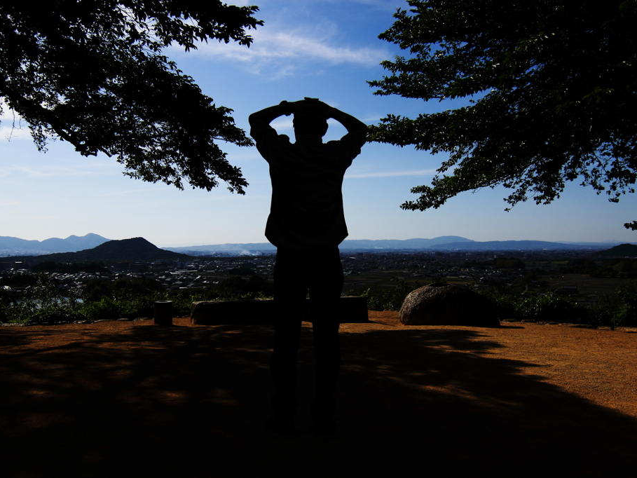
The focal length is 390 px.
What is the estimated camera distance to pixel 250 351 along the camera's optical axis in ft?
16.9

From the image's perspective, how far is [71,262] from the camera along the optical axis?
88.1ft

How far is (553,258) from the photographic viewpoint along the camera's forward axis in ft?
173

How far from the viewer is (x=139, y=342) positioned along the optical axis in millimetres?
5727

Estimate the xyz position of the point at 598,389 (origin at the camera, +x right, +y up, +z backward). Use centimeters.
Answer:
(255, -137, -359)

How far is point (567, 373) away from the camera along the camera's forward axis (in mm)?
4173

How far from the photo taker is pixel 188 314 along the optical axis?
1045cm

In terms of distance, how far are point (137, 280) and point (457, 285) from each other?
12227 mm

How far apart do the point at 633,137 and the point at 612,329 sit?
14.5ft

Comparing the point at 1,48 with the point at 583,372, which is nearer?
the point at 583,372

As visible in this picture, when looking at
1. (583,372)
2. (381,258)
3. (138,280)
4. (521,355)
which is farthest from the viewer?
(381,258)

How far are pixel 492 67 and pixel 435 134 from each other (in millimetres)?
1468

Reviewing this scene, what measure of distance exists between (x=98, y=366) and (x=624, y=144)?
32.7ft

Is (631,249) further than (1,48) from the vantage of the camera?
Yes

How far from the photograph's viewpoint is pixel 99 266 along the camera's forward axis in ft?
83.7

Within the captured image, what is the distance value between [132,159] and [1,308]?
5.73 meters

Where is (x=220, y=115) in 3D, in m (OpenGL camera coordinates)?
(-2.15, 2.70, -8.49)

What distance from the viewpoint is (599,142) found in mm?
7225

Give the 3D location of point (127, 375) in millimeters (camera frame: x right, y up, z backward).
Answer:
(-1882, -1339, -3790)

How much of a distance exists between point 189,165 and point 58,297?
9.87m

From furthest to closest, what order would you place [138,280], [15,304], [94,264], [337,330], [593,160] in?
1. [94,264]
2. [138,280]
3. [15,304]
4. [593,160]
5. [337,330]

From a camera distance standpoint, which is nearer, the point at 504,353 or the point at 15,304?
the point at 504,353

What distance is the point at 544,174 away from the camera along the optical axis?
8.66 m
